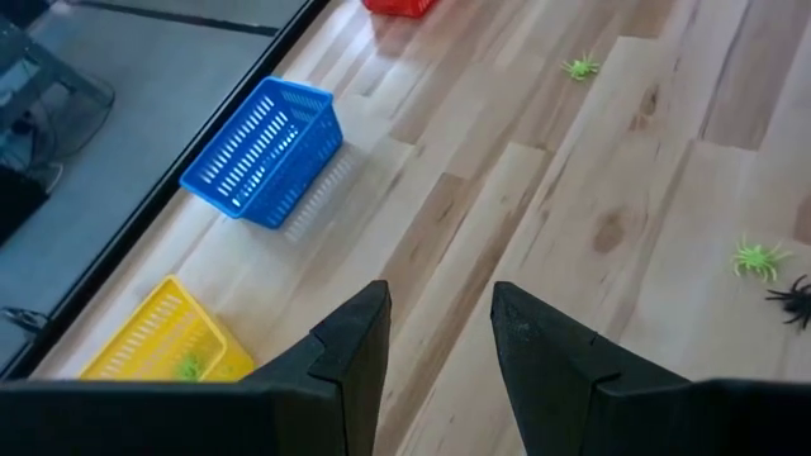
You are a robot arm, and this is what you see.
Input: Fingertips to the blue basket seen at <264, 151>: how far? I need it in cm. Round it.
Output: 42 cm
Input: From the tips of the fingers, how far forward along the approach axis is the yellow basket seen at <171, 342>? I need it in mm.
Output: 225 mm
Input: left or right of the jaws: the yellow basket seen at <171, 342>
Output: Left
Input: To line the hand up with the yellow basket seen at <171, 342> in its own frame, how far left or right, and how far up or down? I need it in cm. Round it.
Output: Left: 23 cm / down: 17 cm
